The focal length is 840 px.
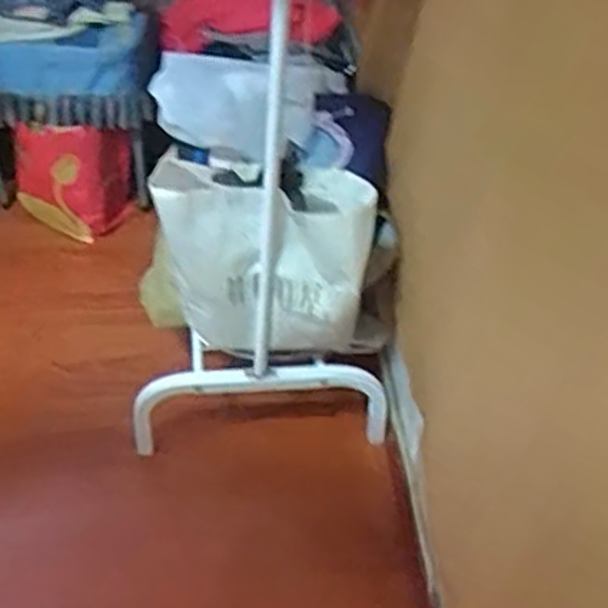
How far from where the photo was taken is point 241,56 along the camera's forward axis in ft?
4.50

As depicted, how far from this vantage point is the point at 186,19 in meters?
1.81

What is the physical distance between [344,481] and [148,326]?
19.45 inches

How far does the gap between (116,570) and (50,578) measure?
9.8 cm

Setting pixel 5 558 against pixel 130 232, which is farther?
pixel 130 232

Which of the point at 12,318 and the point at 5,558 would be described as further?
the point at 12,318

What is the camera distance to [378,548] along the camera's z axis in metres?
1.28

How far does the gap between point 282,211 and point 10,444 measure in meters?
0.68

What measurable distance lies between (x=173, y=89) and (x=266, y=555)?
73.1 centimetres

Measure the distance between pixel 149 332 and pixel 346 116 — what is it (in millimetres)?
570

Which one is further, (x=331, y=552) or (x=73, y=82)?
(x=73, y=82)

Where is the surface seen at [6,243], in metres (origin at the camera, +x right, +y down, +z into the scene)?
(-0.632, -0.128, 1.753)

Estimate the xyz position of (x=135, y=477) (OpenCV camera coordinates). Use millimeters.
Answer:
(-281, 289, 1388)

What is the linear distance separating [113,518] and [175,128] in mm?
628

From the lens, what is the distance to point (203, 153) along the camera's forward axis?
125.9 centimetres

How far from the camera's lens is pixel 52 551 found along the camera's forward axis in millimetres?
1291

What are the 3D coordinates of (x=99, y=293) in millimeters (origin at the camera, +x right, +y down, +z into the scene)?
(-409, -20, 1657)

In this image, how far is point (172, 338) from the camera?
1552 mm

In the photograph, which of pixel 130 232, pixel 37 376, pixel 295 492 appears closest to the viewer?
pixel 295 492

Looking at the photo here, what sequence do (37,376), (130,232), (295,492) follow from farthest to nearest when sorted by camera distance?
(130,232)
(37,376)
(295,492)

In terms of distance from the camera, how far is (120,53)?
1518 millimetres

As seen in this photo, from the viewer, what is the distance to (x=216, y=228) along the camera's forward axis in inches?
43.39

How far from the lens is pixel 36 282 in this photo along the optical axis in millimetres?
1691
